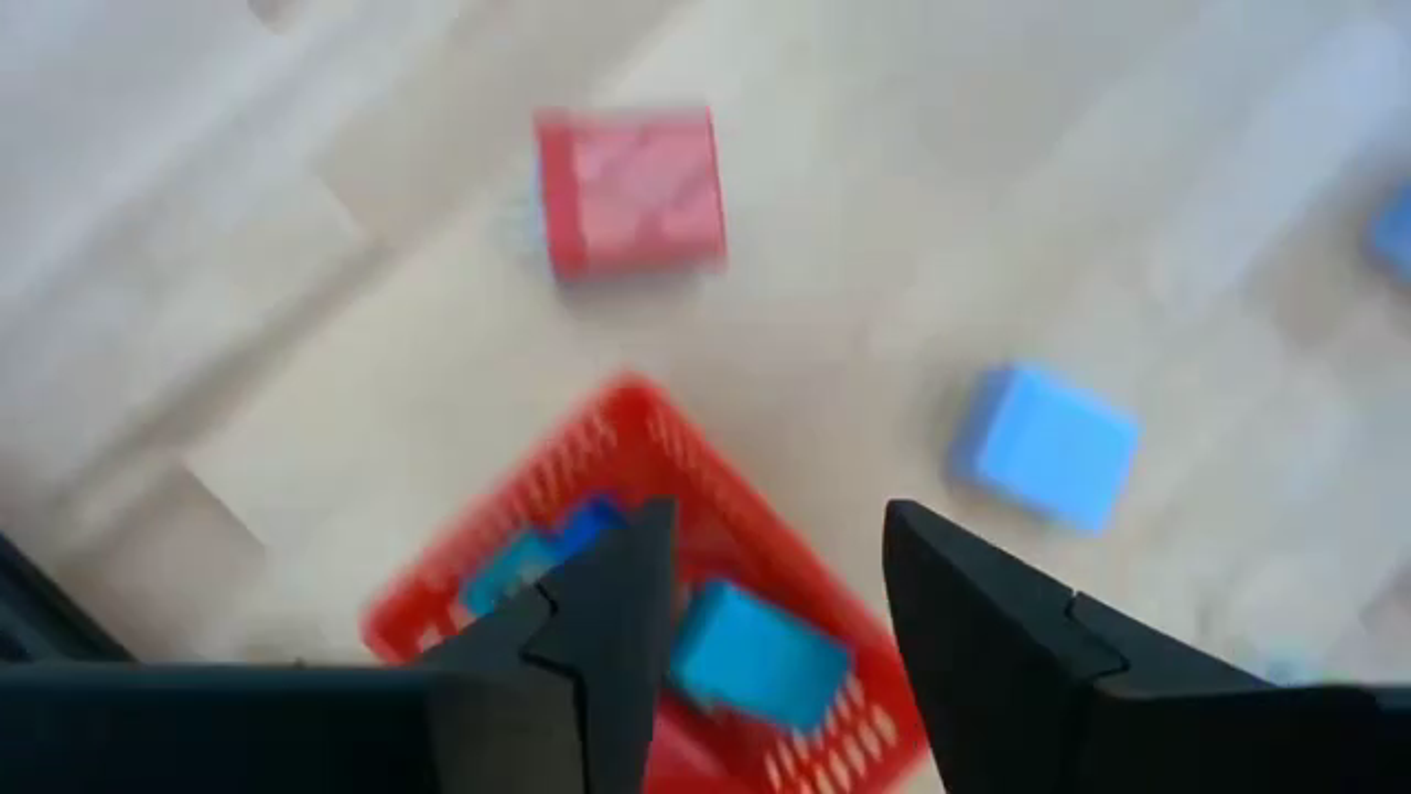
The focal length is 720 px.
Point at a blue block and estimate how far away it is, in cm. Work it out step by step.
Position in the image: (1048, 448)
Endpoints: (973, 409), (1126, 483)
Span in pixels = sqrt((1126 - 973)^2 + (483 - 409)^2) = 170 px
True span ≈ 6.1 cm
Depth = focal length * true span / span in pixels = 720 * 6.1 / 170 = 25.8 cm
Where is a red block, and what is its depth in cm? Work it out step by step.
Position in the image: (633, 192)
Endpoints: (541, 198), (720, 184)
Span in pixels = sqrt((720 - 541)^2 + (198 - 184)^2) = 180 px
True span ≈ 5.5 cm
Depth = focal length * true span / span in pixels = 720 * 5.5 / 180 = 22.0 cm
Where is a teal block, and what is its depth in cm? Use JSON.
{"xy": [750, 658], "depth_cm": 24.4}
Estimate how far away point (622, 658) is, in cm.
7.2
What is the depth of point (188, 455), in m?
0.255
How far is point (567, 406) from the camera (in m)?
0.270
